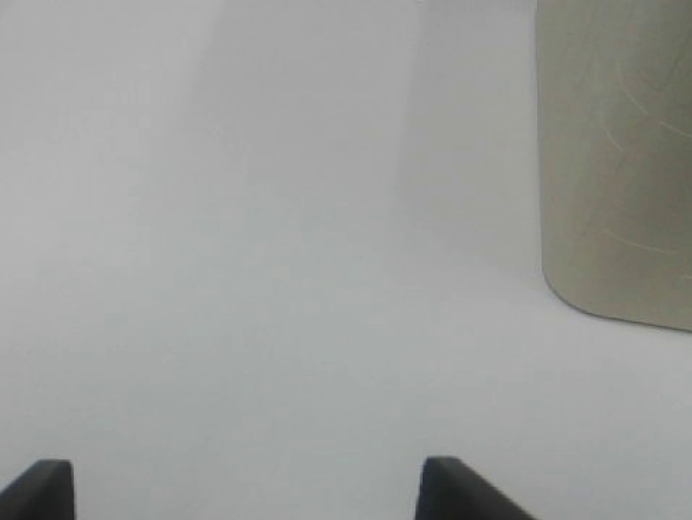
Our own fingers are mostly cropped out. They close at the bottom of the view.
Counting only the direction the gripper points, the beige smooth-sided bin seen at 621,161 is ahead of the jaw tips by 0.205 m.
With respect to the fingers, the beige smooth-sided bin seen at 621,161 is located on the right.
